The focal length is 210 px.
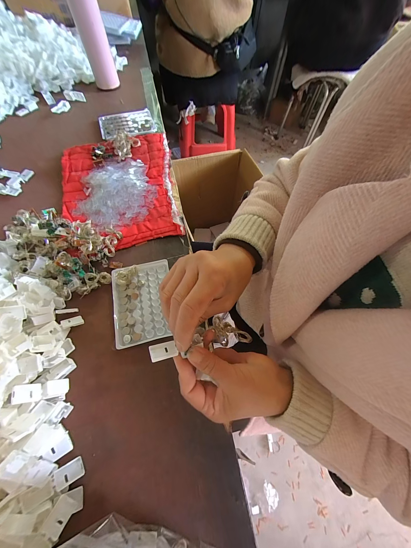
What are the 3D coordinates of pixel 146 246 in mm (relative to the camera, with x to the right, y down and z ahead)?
(-107, -50, 389)

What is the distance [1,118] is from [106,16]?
508 millimetres

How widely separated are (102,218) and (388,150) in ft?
1.360

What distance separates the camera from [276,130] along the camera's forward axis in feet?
5.528

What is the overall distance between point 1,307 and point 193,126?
1.503m

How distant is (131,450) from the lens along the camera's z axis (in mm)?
257

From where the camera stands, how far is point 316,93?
1.537m

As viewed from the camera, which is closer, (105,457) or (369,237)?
(369,237)

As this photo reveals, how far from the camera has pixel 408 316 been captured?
15.2 centimetres

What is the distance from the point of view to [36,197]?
44.1 cm

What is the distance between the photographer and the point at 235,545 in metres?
0.222

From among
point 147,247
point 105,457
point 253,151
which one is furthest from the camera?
point 253,151

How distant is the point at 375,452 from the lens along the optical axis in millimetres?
211

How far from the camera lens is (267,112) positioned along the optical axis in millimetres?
1737

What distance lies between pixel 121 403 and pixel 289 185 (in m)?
0.382

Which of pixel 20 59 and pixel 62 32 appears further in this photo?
pixel 62 32

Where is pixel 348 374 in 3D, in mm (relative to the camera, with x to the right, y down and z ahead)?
(133, 93, 194)

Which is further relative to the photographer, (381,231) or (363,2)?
(363,2)

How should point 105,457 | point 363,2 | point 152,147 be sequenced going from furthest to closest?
1. point 363,2
2. point 152,147
3. point 105,457

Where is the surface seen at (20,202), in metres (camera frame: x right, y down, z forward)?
(-0.375, -0.146, 0.435)

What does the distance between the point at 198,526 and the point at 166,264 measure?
0.328 m

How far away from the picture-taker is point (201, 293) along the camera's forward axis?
0.624 feet

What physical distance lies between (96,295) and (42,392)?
139 mm
